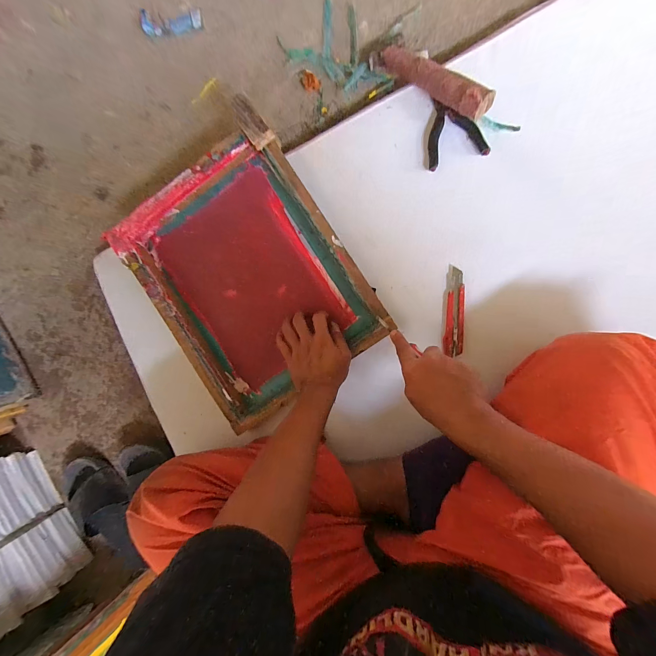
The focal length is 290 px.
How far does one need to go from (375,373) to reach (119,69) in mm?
818

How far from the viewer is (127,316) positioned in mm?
594

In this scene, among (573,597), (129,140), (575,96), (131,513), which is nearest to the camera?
(573,597)

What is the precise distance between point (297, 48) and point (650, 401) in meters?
0.804

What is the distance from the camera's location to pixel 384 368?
1.760 feet

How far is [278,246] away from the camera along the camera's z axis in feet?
1.874

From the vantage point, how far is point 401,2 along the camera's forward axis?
542 mm

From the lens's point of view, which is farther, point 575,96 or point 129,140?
point 129,140

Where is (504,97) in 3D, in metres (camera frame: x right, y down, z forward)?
(0.305, -0.397, 0.501)

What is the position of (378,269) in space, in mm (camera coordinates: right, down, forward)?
(95, -111, 548)

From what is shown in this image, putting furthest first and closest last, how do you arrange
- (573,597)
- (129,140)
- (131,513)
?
(129,140)
(131,513)
(573,597)

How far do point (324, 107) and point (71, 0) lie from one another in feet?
1.860

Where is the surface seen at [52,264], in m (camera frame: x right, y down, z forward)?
(-0.607, -0.140, 0.639)

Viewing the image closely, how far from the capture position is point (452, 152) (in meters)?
0.504

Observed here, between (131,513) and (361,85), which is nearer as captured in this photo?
(131,513)

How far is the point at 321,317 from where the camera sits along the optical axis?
0.503m

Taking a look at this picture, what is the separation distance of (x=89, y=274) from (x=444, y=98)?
2.565 ft

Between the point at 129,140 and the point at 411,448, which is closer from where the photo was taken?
the point at 411,448

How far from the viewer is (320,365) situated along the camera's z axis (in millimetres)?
476

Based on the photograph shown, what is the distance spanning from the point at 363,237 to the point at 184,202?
35.6cm

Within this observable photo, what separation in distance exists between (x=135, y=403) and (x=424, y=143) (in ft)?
2.547

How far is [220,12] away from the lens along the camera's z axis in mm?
581

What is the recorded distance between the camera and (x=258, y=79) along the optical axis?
0.596 metres
